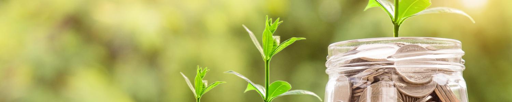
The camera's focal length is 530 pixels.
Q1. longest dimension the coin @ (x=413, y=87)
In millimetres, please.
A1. 22

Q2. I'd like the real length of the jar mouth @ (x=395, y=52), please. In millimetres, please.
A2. 73

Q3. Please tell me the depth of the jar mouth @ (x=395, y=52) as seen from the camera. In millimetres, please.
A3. 282

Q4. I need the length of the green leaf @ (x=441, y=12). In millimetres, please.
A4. 39

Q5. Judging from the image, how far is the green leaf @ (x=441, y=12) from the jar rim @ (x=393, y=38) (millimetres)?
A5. 37

